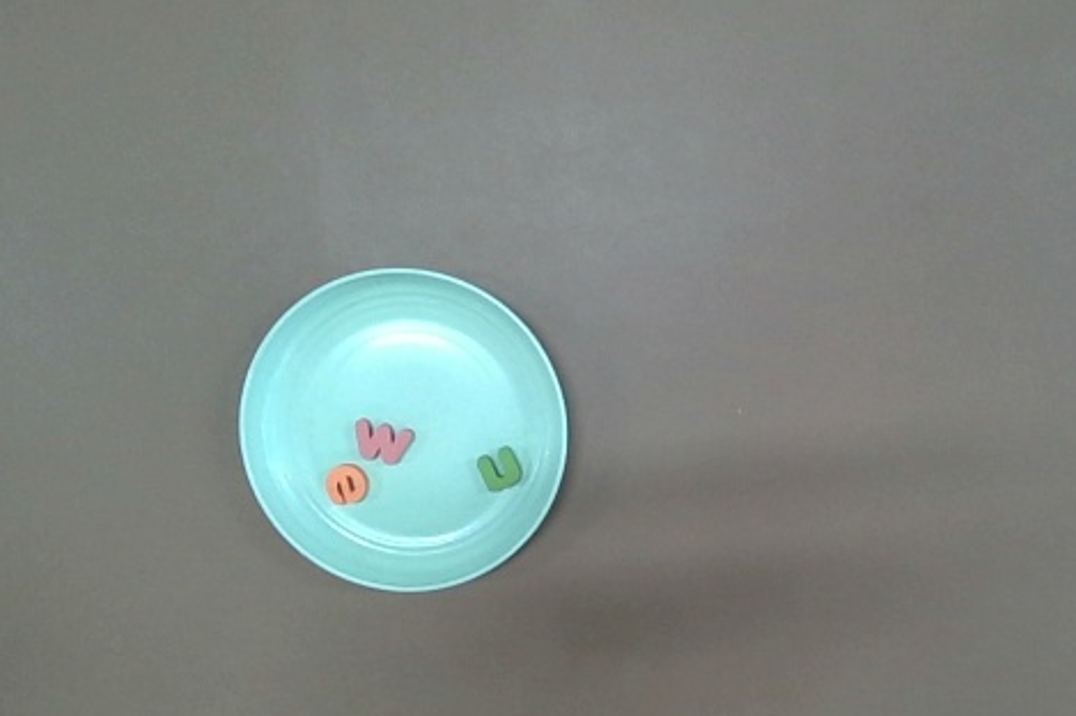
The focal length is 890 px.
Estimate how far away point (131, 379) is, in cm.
55.4
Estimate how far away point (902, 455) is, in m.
0.567
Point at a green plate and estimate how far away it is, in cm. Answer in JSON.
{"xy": [437, 345], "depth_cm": 54.9}
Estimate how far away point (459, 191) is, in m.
0.539
